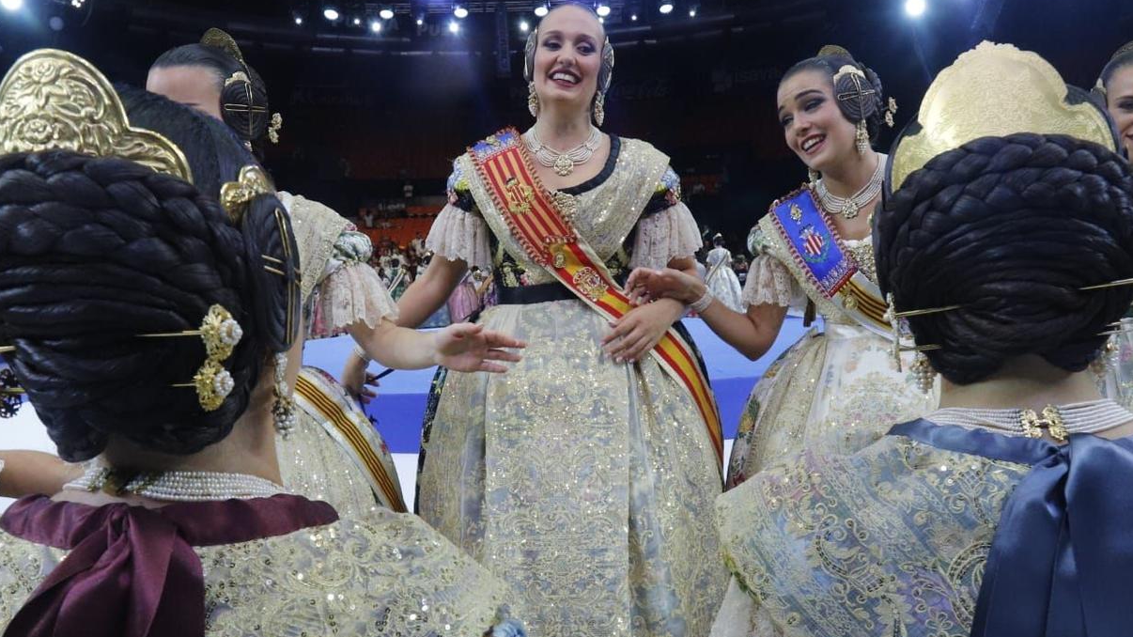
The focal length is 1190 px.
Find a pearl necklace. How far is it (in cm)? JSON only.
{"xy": [177, 485], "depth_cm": 90.6}
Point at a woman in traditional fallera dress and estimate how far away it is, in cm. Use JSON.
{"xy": [581, 417], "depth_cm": 207.5}
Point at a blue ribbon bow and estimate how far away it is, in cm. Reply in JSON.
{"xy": [1084, 616], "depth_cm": 90.3}
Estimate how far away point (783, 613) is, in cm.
96.5
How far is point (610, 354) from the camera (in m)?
2.106
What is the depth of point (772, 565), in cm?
97.2
